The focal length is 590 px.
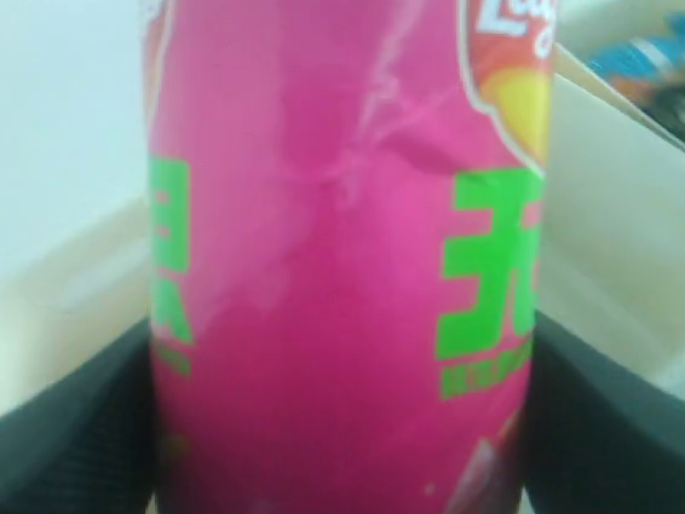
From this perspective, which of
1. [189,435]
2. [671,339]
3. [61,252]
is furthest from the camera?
[61,252]

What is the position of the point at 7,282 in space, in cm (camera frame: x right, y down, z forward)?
(-19.5, 1.5, 35.1)

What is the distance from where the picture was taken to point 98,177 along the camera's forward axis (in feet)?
1.137

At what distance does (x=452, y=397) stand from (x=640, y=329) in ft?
1.031

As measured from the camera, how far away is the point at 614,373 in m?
0.086

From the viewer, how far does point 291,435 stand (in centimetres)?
7.3

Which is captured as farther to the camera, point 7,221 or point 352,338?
point 7,221

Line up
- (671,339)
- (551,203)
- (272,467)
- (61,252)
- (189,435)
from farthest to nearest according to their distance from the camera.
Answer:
(551,203) → (61,252) → (671,339) → (189,435) → (272,467)

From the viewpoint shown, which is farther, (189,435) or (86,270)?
(86,270)

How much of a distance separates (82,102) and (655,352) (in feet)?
1.172

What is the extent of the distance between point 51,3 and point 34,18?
0.046 ft

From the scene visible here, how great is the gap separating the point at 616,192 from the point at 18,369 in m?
0.360

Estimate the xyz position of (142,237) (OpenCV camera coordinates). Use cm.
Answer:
(-12.9, -1.3, 38.4)

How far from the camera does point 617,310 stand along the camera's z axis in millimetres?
369

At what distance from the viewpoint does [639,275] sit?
34.7cm

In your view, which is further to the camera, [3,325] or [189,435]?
[3,325]

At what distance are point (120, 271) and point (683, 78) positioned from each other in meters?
0.350

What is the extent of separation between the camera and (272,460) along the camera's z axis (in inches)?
2.61

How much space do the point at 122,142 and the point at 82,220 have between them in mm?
54

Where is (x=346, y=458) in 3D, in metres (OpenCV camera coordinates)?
(0.001, 0.026, 0.080)

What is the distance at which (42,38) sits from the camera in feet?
1.136

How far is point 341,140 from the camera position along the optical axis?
0.238ft

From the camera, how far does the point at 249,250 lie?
3.03 inches
